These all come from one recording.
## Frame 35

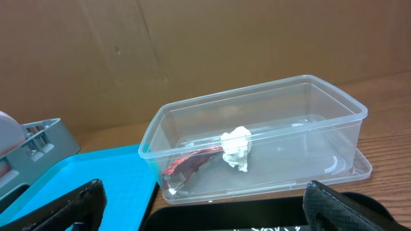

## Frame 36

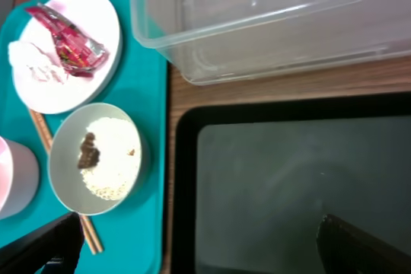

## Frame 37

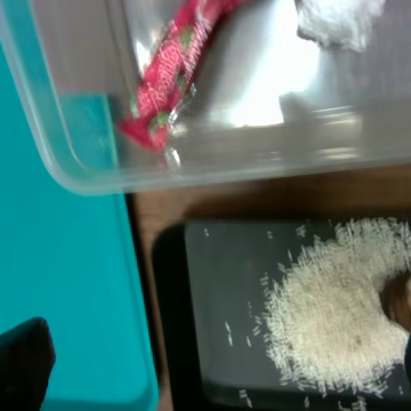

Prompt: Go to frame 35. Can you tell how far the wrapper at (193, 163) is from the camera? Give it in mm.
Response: 296 mm

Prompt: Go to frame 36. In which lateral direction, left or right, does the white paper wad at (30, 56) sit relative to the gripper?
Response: left

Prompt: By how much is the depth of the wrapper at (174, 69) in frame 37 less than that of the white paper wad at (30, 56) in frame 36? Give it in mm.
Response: 141 mm

